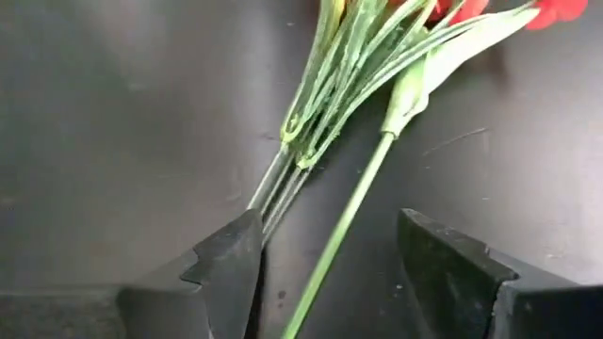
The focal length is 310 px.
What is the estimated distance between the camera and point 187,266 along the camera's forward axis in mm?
66

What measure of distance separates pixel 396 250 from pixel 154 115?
0.404ft

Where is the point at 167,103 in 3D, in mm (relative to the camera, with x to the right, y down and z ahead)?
(-69, -32, 149)

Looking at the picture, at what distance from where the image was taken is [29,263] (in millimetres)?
107

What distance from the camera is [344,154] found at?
13.3cm

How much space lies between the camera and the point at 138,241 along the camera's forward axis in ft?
0.37

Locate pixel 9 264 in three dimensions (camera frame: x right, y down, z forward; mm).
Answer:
(-105, 34, 107)

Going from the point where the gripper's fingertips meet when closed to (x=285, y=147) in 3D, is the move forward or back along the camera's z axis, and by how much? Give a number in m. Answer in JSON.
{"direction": "forward", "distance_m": 0.021}

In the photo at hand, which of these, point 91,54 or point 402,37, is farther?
point 91,54

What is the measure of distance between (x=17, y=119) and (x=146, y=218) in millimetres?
90

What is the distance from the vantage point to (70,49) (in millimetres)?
170

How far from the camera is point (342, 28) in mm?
140

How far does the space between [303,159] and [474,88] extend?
10.2cm

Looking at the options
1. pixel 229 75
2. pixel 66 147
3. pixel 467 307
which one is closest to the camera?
pixel 467 307

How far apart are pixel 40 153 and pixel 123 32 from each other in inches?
3.46

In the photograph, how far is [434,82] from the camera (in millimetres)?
142

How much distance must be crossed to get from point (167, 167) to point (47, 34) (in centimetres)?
13.0

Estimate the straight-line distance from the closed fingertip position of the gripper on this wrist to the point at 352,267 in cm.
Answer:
1.8

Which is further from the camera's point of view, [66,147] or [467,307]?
[66,147]

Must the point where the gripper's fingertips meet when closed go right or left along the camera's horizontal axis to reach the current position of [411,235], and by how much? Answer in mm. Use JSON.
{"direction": "right", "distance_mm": 21}

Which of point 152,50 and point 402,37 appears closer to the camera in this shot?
point 402,37

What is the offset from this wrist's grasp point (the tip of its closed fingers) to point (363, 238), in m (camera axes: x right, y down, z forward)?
(0.010, 0.008, 0.005)

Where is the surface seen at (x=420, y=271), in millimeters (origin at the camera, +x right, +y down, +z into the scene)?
(33, 30, 88)

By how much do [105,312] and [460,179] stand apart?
129 mm

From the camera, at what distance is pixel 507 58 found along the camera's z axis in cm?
17.1

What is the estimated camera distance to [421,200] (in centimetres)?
12.3

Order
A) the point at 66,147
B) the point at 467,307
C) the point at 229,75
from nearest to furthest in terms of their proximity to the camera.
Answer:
the point at 467,307
the point at 66,147
the point at 229,75
